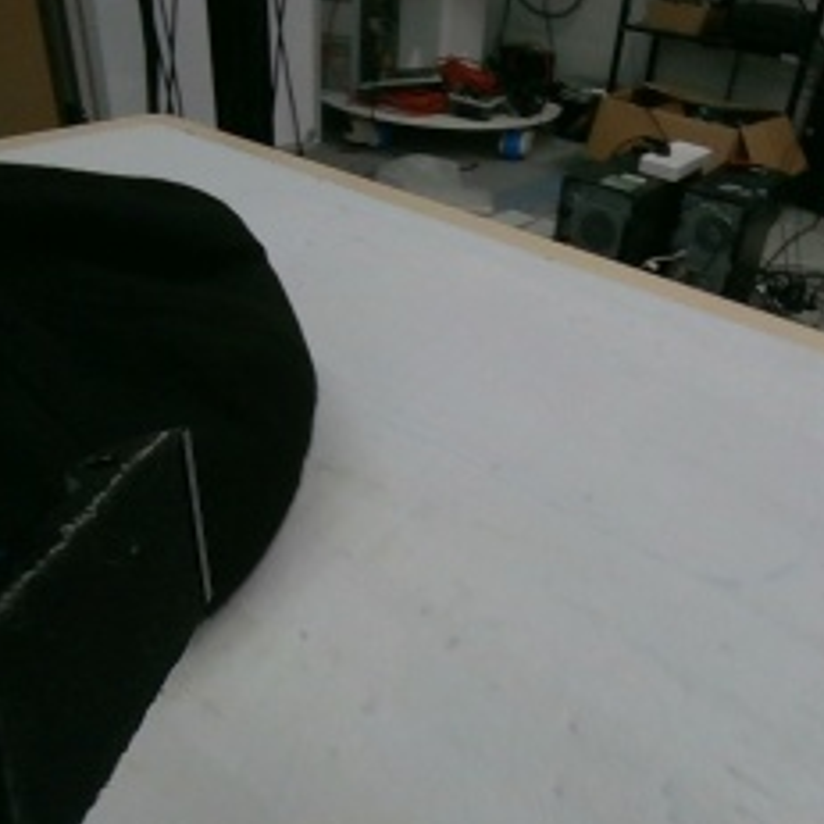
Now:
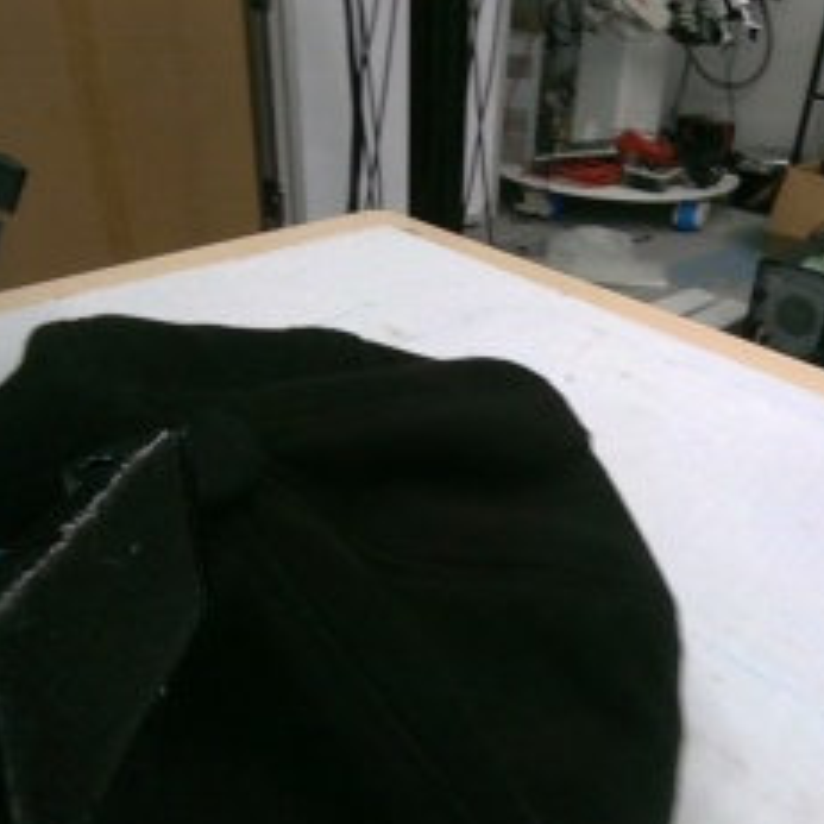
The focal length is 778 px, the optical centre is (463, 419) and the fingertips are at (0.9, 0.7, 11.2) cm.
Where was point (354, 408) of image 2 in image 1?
[4, 185]
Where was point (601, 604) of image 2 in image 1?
[227, 339]
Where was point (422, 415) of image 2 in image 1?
[72, 195]
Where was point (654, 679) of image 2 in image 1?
[280, 401]
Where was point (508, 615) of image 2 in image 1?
[148, 345]
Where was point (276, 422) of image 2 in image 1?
out of view
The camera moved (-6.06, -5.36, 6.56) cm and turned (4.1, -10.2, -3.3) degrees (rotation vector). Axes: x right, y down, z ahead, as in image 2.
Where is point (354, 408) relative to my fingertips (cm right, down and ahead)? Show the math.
Match in image 1: (4, 185)
Lens distortion: small
With the camera's turn undone = (4, 185) rotated by (-4.1, 10.2, 3.3) degrees = (192, 241)
Disparity in y = 241 - 408 = -167 px
Pixels from centre = 241 - 419 = -178 px
Depth = (focal length · move down - pixels from centre · move ahead) / disparity = (778 · (-5.36) - (-178) · 6.56) / (-167) = (-4170.08 - (-1167.68)) / (-167) = -3002.4 / (-167) = 18.0 cm
Right of the camera = (x - centre x) · depth / focal length = (354 - 463) · 18.0 / 778 = -2.5 cm
Down from the camera = (y - centre y) · depth / focal length = (408 - 419) · 18.0 / 778 = -0.3 cm
From the fingertips = (right, down, depth) - fingertips = (-2.5, -0.3, 18.0) - (0.9, 0.7, 11.2) = (-3.4, -1.0, 6.8) cm
Is that point where the fingertips would close? no
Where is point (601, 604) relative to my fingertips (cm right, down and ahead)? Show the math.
Match in image 1: (227, 339)
Lens distortion: small
With the camera's turn undone = (227, 339) rotated by (-4.1, 10.2, 3.3) degrees = (376, 388)
Disparity in x = 376 - 601 = -225 px
Pixels from centre = 376 - 463 = -87 px
Depth = (focal length · move right - pixels from centre · move ahead) / disparity = (778 · (-6.06) - (-87) · 6.56) / (-225) = (-4714.68 - (-570.72)) / (-225) = -4143.96 / (-225) = 18.4 cm
Right of the camera = (x - centre x) · depth / focal length = (601 - 463) · 18.4 / 778 = 3.3 cm
Down from the camera = (y - centre y) · depth / focal length = (604 - 419) · 18.4 / 778 = 4.4 cm
From the fingertips = (right, down, depth) - fingertips = (3.3, 4.4, 18.4) - (0.9, 0.7, 11.2) = (2.4, 3.7, 7.2) cm
Is that point where the fingertips would close? no
